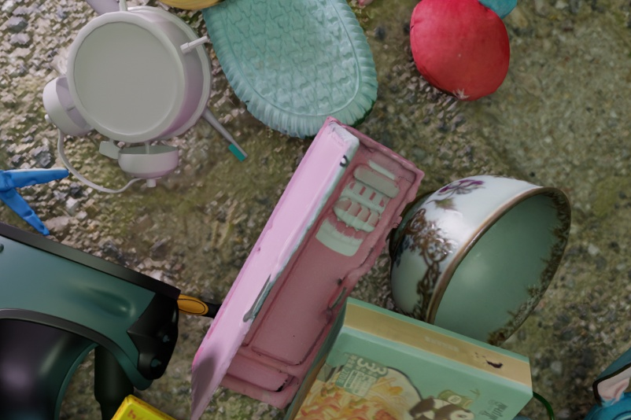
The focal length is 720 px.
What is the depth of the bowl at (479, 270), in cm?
58.2
